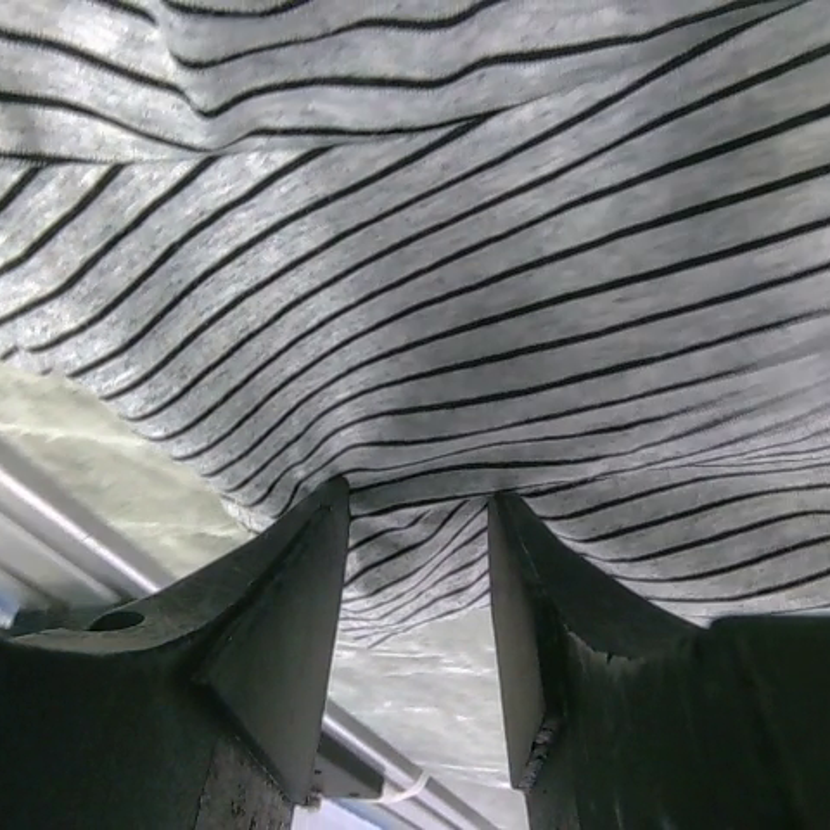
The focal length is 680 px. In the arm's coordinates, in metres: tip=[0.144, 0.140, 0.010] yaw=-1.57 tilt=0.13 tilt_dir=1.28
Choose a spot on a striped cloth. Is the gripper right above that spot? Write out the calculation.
Striped cloth: pixel (626, 263)
Going straight down, the gripper lands at: (414, 495)
Offset right in the picture ≈ 0.034 m
Offset up in the picture ≈ 0.061 m
Picture right, in the arm's axes = (cos(yaw), sin(yaw)) = (cos(-1.57), sin(-1.57)) = (0.001, -1.000)
Picture up, in the arm's axes = (-sin(yaw), cos(yaw)) = (1.000, 0.001)
Move = offset right · picture right + offset up · picture up = 0.034 · (0.001, -1.000) + 0.061 · (1.000, 0.001) = (0.061, -0.034) m
Target = tip + move = (0.144, 0.140) + (0.061, -0.034) = (0.205, 0.106) m
Length of the move = √(0.061² + (-0.034)²) = 0.070 m
Lined up (within 0.02 m)? 0.070 ≥ 0.02, so no
